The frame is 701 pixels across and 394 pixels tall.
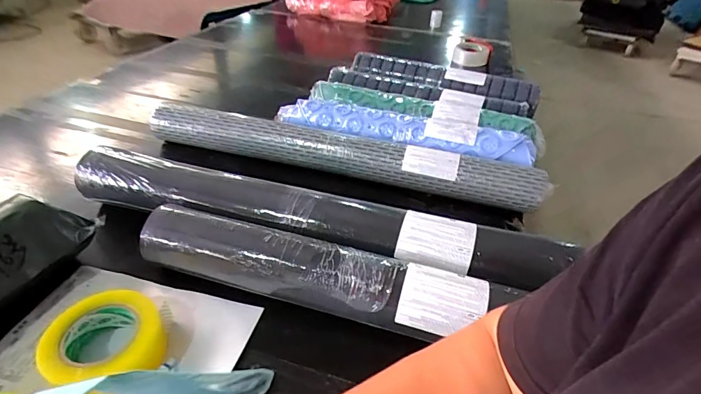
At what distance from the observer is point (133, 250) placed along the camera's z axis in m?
0.670

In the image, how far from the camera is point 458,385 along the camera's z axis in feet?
1.006

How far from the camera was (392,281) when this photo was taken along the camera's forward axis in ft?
1.612

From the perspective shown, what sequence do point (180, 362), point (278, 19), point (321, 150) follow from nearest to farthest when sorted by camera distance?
1. point (180, 362)
2. point (321, 150)
3. point (278, 19)

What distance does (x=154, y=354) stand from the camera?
1.546ft

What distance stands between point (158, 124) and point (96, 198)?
219mm

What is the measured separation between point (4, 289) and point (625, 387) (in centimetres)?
63.1

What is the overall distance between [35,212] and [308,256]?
0.377 metres

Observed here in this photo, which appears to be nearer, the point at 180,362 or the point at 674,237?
the point at 674,237

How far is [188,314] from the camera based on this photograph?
53.6 cm

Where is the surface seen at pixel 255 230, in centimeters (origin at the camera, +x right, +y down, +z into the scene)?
(-13.3, 4.6, 55.7)

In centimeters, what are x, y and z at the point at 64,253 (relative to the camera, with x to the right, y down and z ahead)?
(-38.9, 7.6, 54.4)

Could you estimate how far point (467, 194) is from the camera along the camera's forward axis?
2.378 ft

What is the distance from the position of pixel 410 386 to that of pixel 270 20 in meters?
1.796

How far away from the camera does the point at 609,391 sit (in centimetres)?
20.4

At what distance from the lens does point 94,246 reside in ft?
2.095

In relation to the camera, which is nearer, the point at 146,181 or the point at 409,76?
the point at 146,181

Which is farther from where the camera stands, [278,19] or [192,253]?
[278,19]

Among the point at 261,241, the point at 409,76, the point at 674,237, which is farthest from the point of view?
the point at 409,76

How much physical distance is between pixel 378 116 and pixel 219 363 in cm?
54.5

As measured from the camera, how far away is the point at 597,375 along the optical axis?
0.214 metres

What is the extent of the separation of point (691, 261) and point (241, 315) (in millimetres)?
489

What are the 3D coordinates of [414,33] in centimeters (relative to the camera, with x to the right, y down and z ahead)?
(29.1, -74.2, 182.0)
